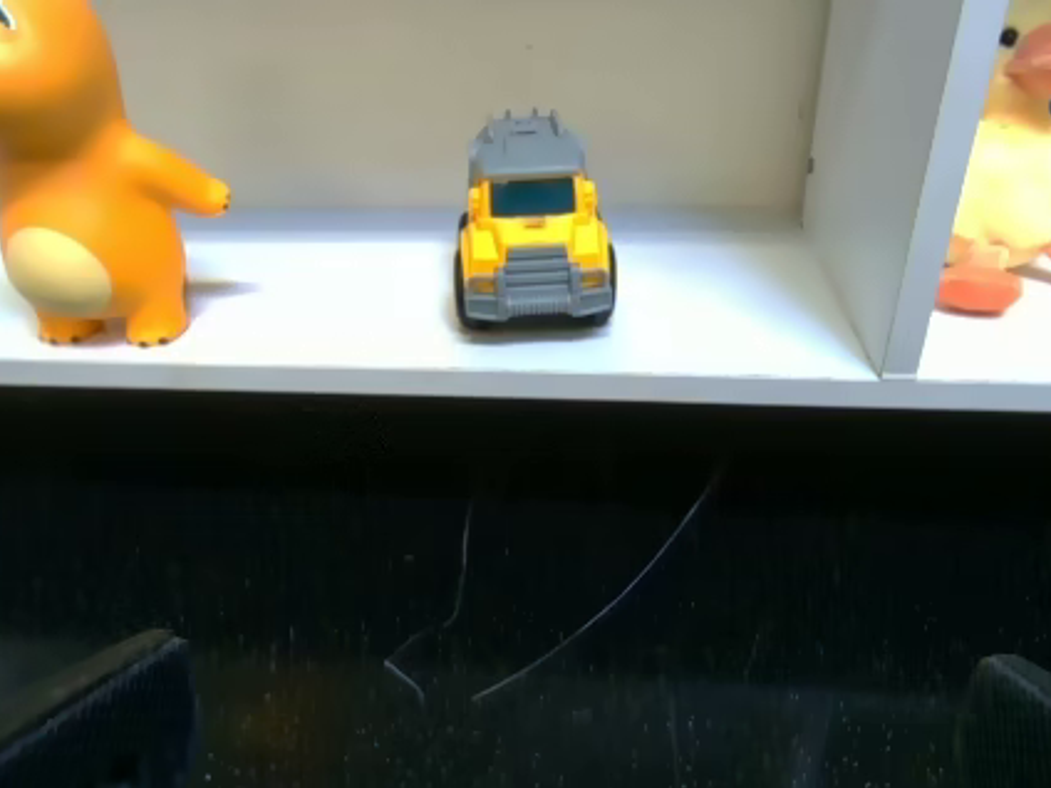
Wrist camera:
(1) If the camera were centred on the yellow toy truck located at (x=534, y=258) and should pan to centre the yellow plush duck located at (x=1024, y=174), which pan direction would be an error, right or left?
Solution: Left.
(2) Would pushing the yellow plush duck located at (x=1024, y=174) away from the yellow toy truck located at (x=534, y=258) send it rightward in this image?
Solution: Yes.
